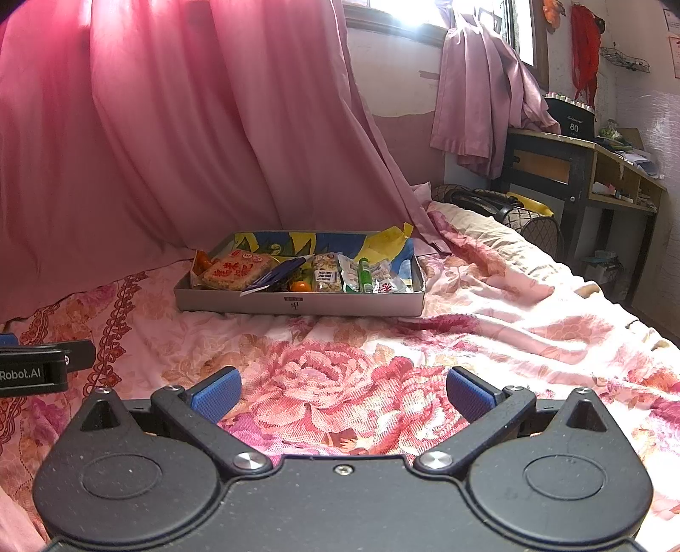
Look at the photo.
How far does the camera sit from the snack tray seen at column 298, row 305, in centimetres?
It's roughly 41.0 cm from the lens.
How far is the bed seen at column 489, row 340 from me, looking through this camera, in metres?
Close to 0.384 m.
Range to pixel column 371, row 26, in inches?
Roughly 24.1 in from the viewpoint.
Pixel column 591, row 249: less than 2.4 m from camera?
Yes.
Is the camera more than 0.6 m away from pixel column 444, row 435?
No.
